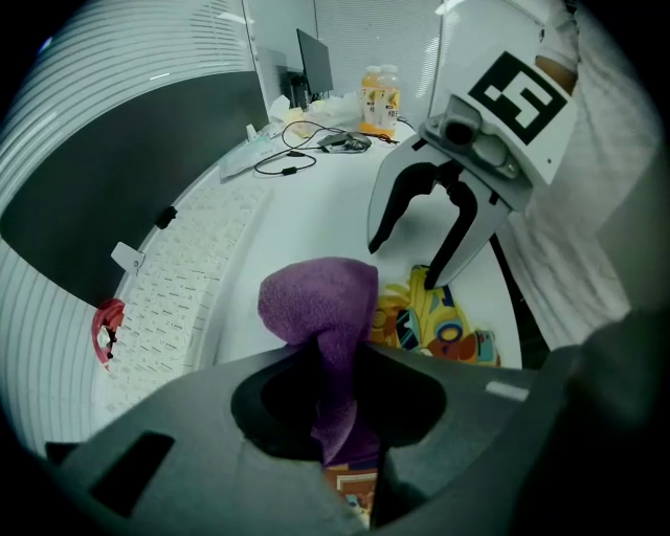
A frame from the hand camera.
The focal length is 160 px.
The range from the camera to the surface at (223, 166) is 301 mm.
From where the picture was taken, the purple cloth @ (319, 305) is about 92 mm away.
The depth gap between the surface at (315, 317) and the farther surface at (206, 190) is 101 mm.
